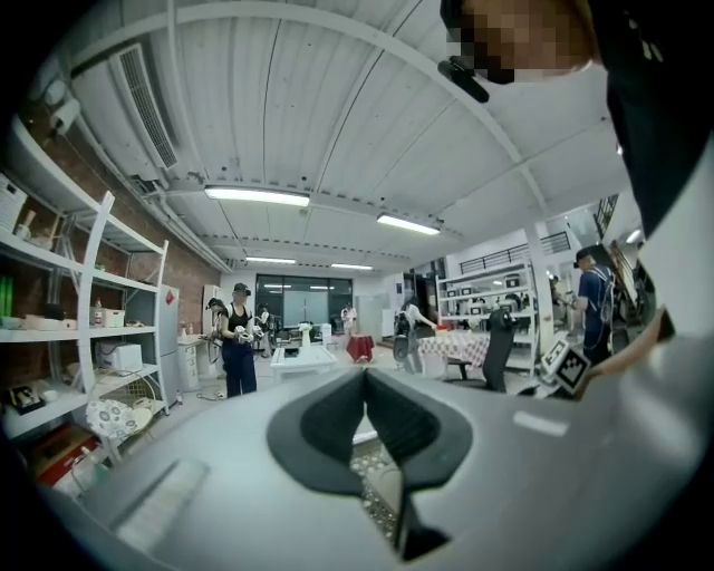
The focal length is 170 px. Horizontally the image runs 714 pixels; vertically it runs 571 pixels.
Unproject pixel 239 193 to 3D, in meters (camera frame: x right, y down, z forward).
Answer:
(-1.292, -0.979, 1.454)

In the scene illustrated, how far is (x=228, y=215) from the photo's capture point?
2.350 m

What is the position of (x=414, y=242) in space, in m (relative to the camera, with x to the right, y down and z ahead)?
(1.348, -1.028, 3.956)

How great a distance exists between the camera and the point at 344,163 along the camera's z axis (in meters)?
1.688

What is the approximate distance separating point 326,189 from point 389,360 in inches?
141.77

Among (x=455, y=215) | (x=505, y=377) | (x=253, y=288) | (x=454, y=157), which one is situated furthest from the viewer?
(x=253, y=288)

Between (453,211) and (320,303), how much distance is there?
4.096 m

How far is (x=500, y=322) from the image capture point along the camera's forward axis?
1063 millimetres

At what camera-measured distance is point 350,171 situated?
1814 millimetres

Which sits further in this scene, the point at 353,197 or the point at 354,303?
the point at 354,303

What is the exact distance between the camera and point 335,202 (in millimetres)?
2233

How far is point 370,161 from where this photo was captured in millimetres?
1669

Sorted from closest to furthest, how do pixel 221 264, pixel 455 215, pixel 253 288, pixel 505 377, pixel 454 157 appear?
pixel 454 157
pixel 505 377
pixel 455 215
pixel 221 264
pixel 253 288

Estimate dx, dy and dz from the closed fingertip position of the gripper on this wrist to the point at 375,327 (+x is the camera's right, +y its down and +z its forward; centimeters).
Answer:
(48.4, 128.0, 497.9)

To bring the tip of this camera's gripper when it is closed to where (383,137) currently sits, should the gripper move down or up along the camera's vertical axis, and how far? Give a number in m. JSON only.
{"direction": "up", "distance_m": 1.521}

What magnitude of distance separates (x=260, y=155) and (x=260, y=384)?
10.846 ft

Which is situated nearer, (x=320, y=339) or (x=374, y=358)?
(x=374, y=358)

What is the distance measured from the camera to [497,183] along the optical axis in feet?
5.908

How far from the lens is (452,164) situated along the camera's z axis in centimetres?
162.8

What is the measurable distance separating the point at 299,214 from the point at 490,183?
2996 millimetres

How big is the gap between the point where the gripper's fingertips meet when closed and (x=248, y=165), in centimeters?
237.3

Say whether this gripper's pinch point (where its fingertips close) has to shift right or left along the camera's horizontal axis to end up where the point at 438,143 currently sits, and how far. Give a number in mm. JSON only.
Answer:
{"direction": "right", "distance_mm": 825}

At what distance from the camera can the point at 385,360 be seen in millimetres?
3625

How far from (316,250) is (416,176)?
2.802m

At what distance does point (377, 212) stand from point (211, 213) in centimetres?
281.2

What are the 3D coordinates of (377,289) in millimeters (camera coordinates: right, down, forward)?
(554, 156, 5102)

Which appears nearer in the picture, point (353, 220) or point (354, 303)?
point (353, 220)
